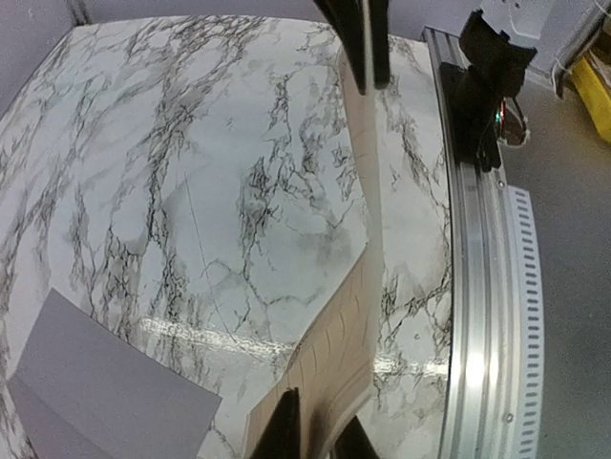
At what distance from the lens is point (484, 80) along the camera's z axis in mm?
320

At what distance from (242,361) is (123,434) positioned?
0.140 m

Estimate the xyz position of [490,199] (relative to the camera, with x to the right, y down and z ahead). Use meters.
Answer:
(0.216, -0.044, 0.348)

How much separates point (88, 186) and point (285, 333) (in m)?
0.281

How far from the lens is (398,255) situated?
0.310 metres

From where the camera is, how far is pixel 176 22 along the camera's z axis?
0.442m

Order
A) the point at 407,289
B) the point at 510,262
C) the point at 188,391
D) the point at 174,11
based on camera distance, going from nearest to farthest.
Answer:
1. the point at 188,391
2. the point at 407,289
3. the point at 510,262
4. the point at 174,11

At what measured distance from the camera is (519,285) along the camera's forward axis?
1.015 ft

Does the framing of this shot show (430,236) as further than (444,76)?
No

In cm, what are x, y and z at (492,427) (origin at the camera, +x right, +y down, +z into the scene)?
(18.1, 19.2, 25.0)

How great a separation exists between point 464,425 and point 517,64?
37.8 centimetres

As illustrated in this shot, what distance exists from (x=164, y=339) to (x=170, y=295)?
0.136ft

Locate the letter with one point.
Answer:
(347, 326)

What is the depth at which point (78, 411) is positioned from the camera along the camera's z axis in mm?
225

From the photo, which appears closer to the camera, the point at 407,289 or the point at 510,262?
the point at 407,289

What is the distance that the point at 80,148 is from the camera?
0.333 meters

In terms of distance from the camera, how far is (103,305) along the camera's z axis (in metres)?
0.268

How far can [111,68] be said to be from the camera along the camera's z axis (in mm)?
392
